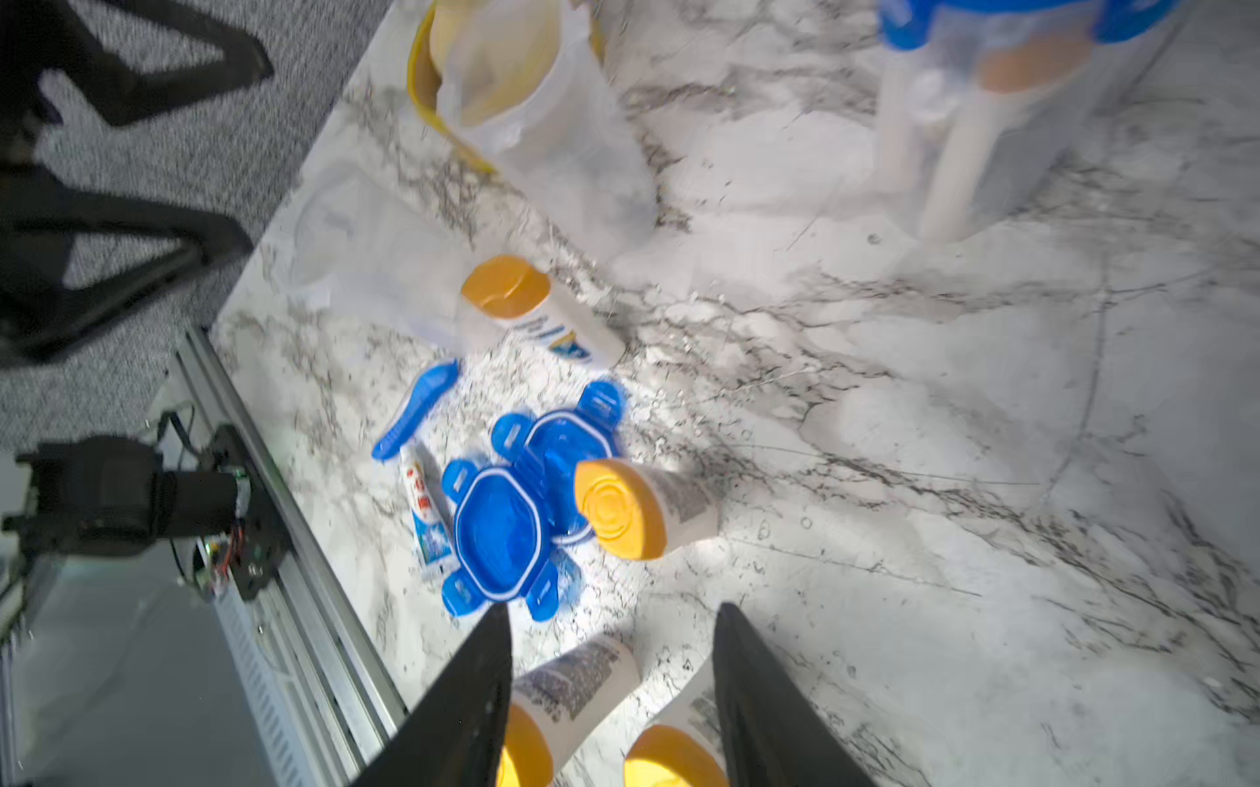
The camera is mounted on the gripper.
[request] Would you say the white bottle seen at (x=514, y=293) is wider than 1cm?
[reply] yes
